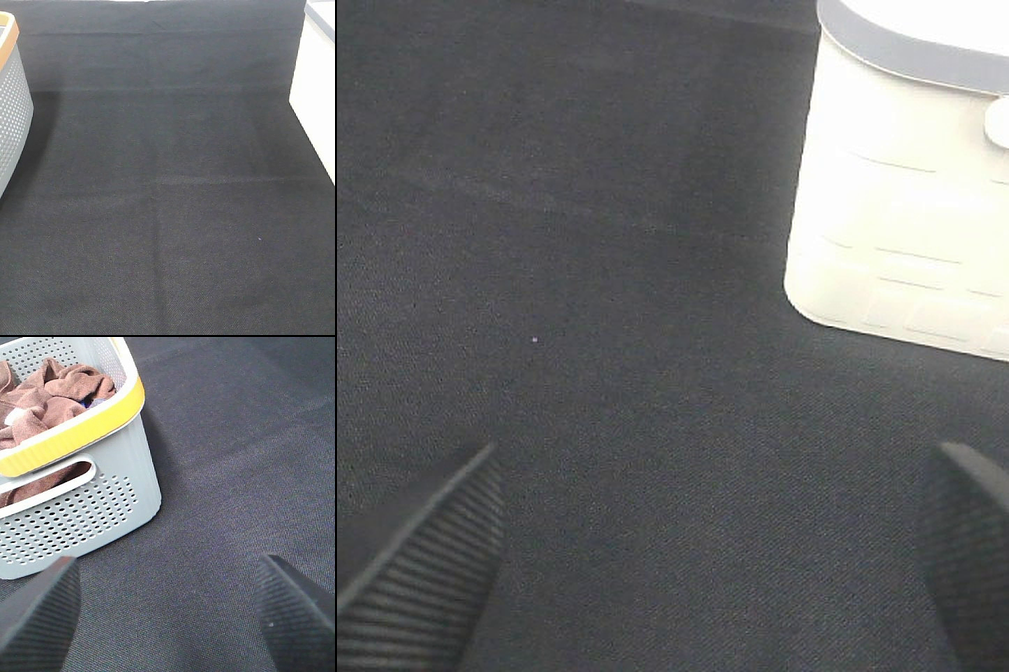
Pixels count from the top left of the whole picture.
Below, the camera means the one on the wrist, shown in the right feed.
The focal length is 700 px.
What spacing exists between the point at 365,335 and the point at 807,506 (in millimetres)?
277

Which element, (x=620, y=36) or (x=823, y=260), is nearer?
(x=823, y=260)

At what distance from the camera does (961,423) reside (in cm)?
40.8

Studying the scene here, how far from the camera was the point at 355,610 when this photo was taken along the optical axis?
0.08 m

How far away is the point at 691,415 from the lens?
0.41m

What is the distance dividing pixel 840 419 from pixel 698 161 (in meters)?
0.24

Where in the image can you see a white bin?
(980,212)

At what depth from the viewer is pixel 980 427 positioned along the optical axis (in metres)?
0.41

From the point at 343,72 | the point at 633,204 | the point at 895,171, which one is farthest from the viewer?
the point at 343,72

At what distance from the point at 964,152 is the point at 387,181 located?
1.301ft

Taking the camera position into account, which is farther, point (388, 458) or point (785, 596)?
point (388, 458)

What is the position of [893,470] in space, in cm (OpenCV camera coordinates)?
(12.3, 7.5, 38.9)

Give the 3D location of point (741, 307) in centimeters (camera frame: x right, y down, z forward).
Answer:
(4.5, -1.9, 45.6)

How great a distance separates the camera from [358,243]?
478 mm

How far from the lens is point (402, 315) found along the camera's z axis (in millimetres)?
443

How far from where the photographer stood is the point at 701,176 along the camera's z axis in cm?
53.3

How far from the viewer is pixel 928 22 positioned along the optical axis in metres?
0.27

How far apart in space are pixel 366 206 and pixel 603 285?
178 mm
